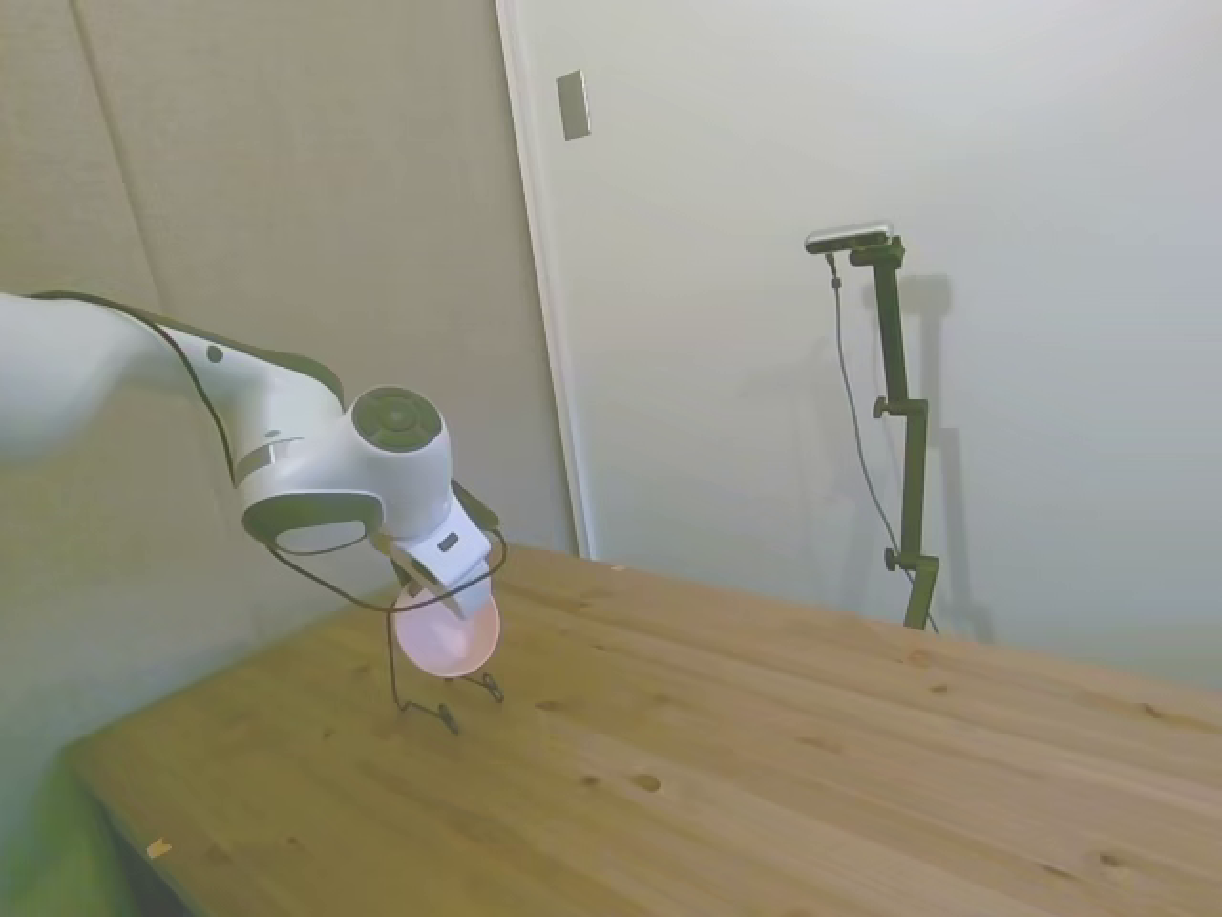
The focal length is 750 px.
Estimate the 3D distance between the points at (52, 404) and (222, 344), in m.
0.180
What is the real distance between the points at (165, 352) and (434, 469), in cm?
21.6
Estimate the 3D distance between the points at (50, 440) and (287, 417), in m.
0.190
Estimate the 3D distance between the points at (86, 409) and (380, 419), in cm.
19.6
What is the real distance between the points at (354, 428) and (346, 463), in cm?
2.8
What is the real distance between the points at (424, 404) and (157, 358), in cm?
19.7
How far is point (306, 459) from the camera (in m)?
0.600
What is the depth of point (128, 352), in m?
0.517
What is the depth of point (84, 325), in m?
0.485
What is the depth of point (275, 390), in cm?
64.0
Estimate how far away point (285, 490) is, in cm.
59.3
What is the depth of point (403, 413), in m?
0.615
